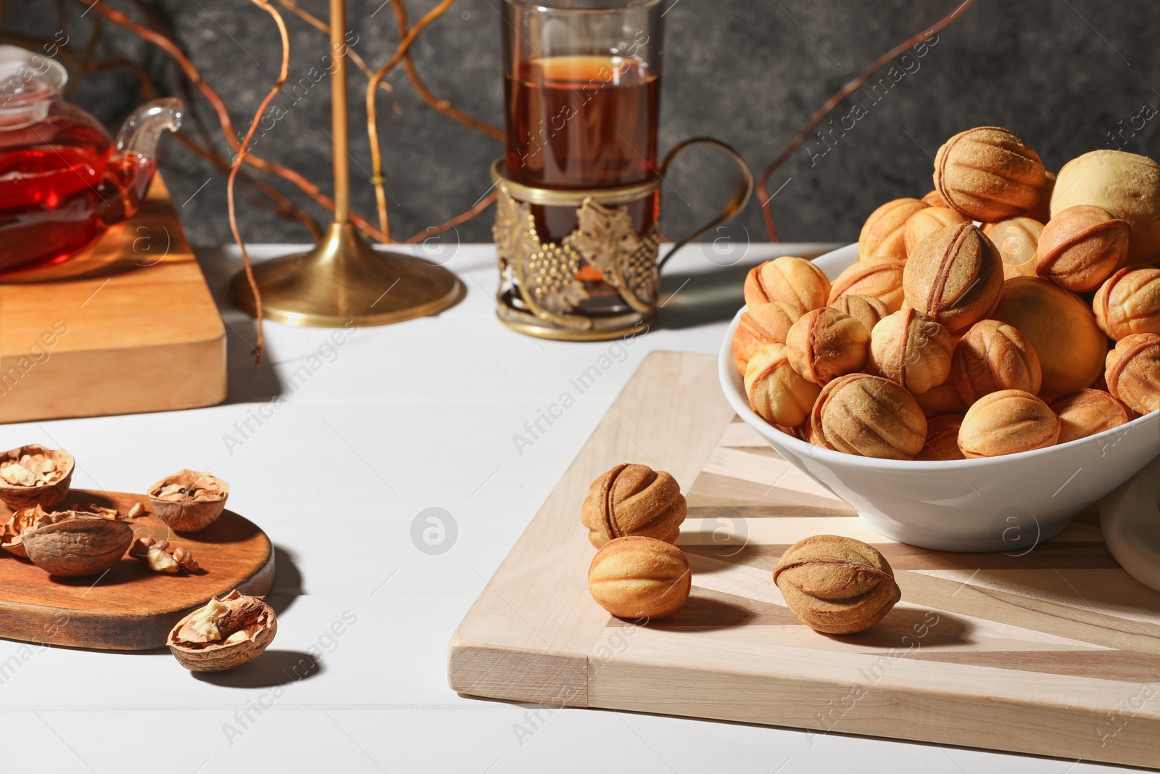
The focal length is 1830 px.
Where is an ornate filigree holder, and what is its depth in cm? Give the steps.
Pixel: (587, 255)
Edges: (496, 295), (752, 183)
Size in the image = √((752 - 496)² + (295 - 183)²) = 279 px
Physical size ≈ 12.0 cm
Depth = focal length × physical size / size in the image = 1830 × 12.0 / 279 = 78.7 cm
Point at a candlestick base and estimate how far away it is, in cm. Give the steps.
Pixel: (346, 286)
Edges: (230, 286), (462, 283)
Size in the image = √((462 - 230)² + (286 - 283)²) = 232 px
Physical size ≈ 10.5 cm
Depth = focal length × physical size / size in the image = 1830 × 10.5 / 232 = 82.8 cm
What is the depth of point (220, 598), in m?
0.597
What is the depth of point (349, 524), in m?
0.657
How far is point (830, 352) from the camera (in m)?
0.592
